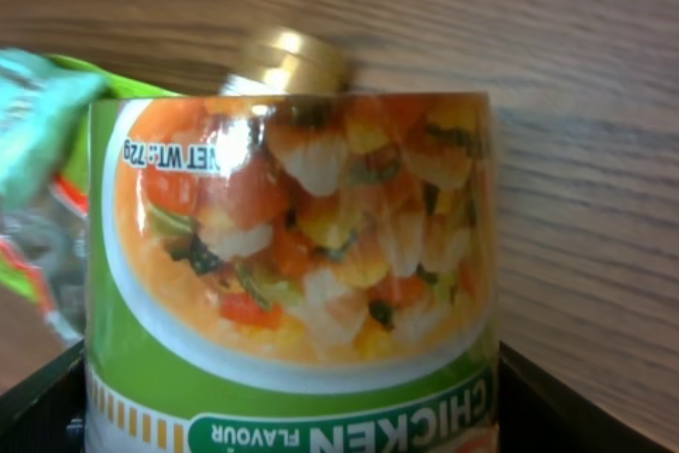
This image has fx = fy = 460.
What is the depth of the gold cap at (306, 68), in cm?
20.3
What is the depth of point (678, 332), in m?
0.183
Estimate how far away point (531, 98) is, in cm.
20.0
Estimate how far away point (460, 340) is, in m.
0.067
